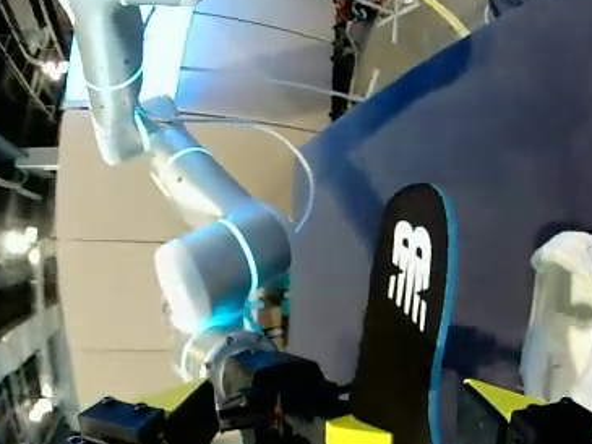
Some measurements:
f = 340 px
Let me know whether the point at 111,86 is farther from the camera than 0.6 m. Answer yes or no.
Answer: no
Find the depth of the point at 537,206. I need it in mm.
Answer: 323 mm
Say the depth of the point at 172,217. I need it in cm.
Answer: 202.7 cm
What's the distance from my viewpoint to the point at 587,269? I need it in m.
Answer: 0.188 m
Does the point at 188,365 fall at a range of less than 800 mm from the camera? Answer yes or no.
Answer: yes
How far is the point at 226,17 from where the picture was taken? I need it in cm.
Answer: 211.5 cm
